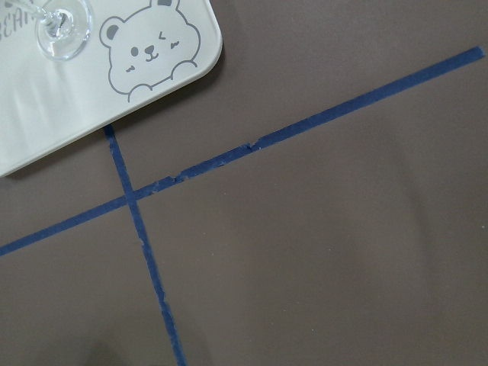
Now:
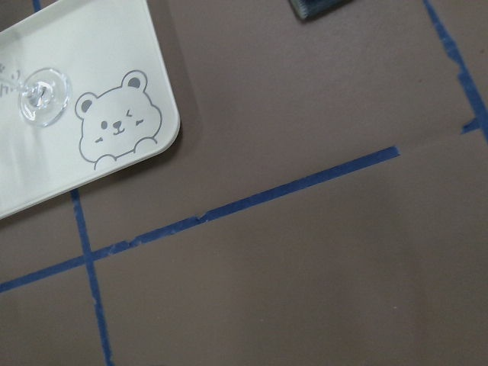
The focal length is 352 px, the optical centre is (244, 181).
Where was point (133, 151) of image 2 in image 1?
[170, 78]
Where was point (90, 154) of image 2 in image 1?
[122, 85]
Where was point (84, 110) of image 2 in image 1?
[110, 37]
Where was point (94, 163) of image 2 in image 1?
[127, 95]
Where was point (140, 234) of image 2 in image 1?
[186, 168]
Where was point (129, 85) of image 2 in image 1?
[159, 3]
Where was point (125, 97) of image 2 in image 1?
[156, 17]
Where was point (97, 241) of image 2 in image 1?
[139, 179]
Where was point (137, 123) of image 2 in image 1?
[172, 45]
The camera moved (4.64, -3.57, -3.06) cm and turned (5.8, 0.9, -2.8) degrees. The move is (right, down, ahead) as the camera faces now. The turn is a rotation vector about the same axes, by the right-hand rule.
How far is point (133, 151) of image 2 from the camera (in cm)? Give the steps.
In image 1: (170, 78)
Lens distortion: small
Without the rotation = (170, 78) rotated by (-5.8, -0.9, 2.8) degrees = (170, 112)
Disparity in y = 112 − 151 = -39 px
Pixels from centre = 112 − 181 = -69 px
Depth = (focal length × move down − pixels from centre × move ahead) / disparity = (352 × (-3.57) − (-69) × (-3.06)) / (-39) = (-1256.64 − 211.14) / (-39) = -1467.78 / (-39) = 37.6 cm
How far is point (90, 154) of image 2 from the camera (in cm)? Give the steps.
In image 1: (122, 85)
Lens distortion: small
Without the rotation = (122, 85) rotated by (-5.8, -0.9, 2.8) degrees = (123, 116)
Disparity in y = 116 − 154 = -38 px
Pixels from centre = 116 − 181 = -65 px
Depth = (focal length × move down − pixels from centre × move ahead) / disparity = (352 × (-3.57) − (-65) × (-3.06)) / (-38) = (-1256.64 − 198.9) / (-38) = -1455.54 / (-38) = 38.3 cm
